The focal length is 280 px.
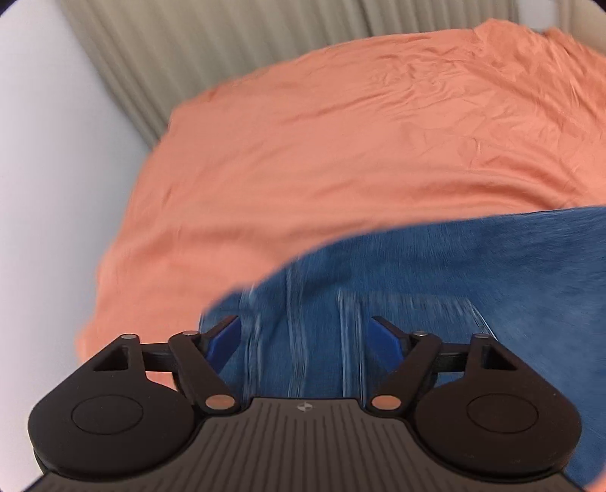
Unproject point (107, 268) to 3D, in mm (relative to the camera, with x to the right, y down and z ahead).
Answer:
(-261, 18, 308)

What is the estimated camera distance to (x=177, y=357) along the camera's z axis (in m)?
0.08

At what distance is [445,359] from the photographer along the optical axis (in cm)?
8.7

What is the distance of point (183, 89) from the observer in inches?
43.79

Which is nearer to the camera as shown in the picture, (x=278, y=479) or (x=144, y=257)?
(x=278, y=479)

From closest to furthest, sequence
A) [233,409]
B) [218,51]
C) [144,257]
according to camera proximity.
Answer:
[233,409]
[144,257]
[218,51]

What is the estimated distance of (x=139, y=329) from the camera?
0.25 meters

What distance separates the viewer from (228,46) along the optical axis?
1.02 meters

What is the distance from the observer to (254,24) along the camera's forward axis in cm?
96.9

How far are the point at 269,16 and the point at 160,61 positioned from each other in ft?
1.81

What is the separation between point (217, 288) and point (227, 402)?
212mm

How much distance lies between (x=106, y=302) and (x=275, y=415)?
0.32 m

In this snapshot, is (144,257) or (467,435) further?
(144,257)

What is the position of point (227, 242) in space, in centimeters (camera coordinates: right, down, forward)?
(-8.3, -1.4, 29.3)

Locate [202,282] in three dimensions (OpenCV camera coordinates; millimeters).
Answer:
(-103, 27, 271)

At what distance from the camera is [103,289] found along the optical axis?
0.954 feet

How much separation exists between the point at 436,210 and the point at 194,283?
0.814 feet

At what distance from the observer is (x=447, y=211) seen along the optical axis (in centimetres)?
23.8

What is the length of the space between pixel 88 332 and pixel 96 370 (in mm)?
282

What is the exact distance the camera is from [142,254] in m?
0.31

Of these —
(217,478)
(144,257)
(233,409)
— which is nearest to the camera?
(217,478)

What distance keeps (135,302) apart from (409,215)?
0.30 meters

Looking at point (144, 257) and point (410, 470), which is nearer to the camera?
point (410, 470)
